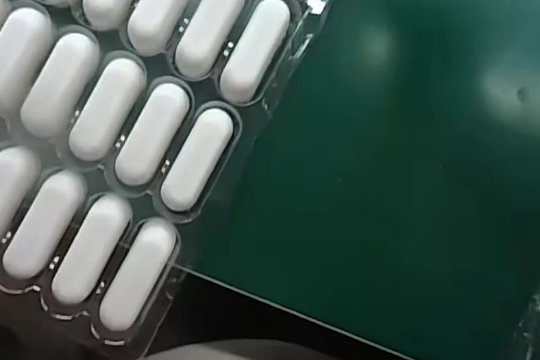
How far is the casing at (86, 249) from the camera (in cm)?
26.6
